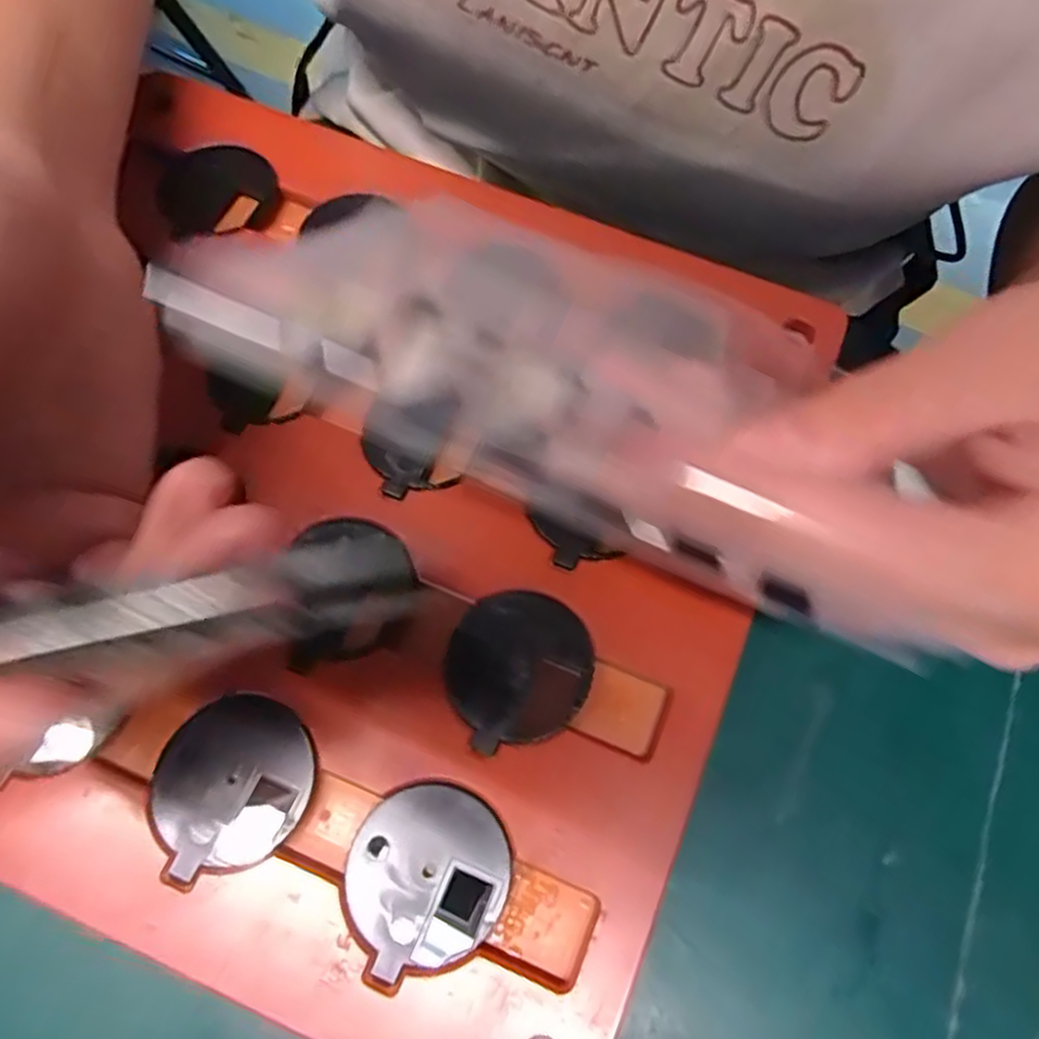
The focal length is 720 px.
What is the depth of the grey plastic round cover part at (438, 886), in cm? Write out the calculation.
Edge pixels: (427, 781), (427, 973)
True size ≈ 3.4 cm
Size in pixels = 973 - 781 = 192 px
Depth = focal length × true size / size in pixels = 720 × 3.4 / 192 = 12.8 cm
